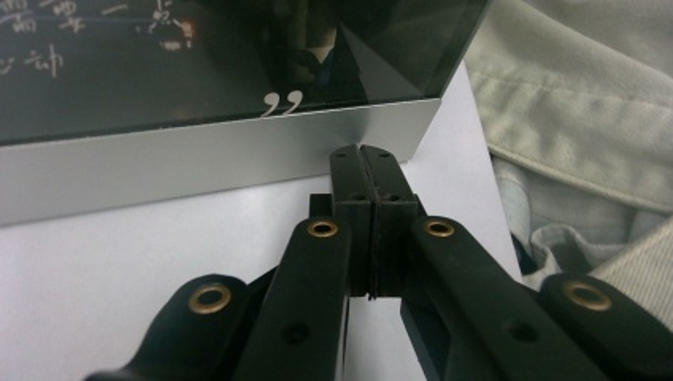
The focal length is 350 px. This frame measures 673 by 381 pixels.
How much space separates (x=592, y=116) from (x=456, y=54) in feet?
0.34

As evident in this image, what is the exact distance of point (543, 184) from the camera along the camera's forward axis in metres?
0.16

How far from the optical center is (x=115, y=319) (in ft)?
0.30

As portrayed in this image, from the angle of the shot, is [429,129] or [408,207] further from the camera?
[429,129]

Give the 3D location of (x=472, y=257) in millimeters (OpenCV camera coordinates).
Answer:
(26, 13, 66)

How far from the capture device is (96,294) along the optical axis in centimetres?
9.2

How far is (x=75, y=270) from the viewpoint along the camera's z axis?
0.09 metres

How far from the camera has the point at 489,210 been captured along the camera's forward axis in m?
0.12

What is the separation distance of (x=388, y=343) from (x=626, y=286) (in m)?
0.09

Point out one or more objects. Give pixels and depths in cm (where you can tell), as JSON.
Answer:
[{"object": "dark glass", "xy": [240, 54]}, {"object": "light sleeve", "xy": [573, 119], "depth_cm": 14.8}]

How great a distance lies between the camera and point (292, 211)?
4.10 inches

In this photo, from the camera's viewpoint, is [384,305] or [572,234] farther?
[572,234]

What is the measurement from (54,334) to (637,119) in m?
0.21

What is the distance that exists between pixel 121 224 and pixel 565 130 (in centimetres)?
17.3

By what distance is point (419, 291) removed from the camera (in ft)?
0.25

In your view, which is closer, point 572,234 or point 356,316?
point 356,316

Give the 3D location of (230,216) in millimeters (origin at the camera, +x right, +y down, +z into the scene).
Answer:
(-32, 8, 105)

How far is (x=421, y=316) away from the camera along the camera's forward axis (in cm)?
7.5
